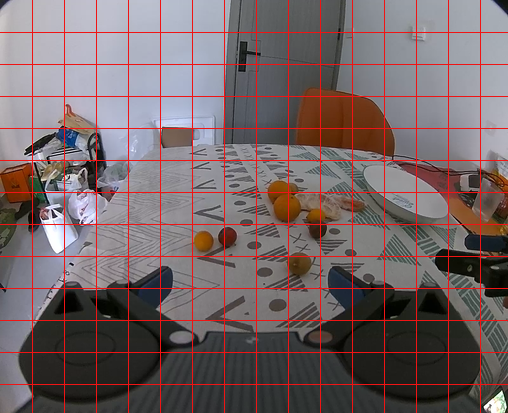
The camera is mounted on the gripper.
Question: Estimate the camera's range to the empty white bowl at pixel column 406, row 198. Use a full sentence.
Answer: The picture puts the empty white bowl at pixel column 406, row 198 at a depth of 43.7 cm.

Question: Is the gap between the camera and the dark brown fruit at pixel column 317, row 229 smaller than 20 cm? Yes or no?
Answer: No

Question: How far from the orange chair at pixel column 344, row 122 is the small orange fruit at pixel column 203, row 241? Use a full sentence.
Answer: The small orange fruit at pixel column 203, row 241 and the orange chair at pixel column 344, row 122 are 85.8 cm apart.

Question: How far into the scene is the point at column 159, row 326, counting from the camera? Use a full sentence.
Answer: In camera coordinates, the point at column 159, row 326 has a depth of 6.2 cm.

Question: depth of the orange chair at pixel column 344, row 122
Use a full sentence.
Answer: From the viewpoint of this photo, the orange chair at pixel column 344, row 122 is 88.7 cm away.

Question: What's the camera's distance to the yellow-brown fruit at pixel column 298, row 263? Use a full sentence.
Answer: The depth of the yellow-brown fruit at pixel column 298, row 263 is 26.1 cm.

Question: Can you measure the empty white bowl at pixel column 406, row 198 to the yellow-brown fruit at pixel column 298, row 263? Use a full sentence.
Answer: As the crow flies, the empty white bowl at pixel column 406, row 198 to the yellow-brown fruit at pixel column 298, row 263 is 34.6 cm.

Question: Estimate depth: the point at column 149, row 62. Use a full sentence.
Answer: The z-distance from the camera to the point at column 149, row 62 is 132.1 cm.

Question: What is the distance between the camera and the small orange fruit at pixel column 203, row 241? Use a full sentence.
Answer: Relative to the camera, the small orange fruit at pixel column 203, row 241 sits at a depth of 28.1 cm.

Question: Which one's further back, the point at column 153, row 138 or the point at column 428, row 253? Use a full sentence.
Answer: Between the point at column 153, row 138 and the point at column 428, row 253, the one lying at greater depth is the point at column 153, row 138.

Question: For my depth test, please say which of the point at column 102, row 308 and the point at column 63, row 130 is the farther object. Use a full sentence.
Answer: Given the point at column 102, row 308 and the point at column 63, row 130, the farther one from the lens is the point at column 63, row 130.

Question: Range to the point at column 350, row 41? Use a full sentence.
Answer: The point at column 350, row 41 sits 132.5 cm from the camera.

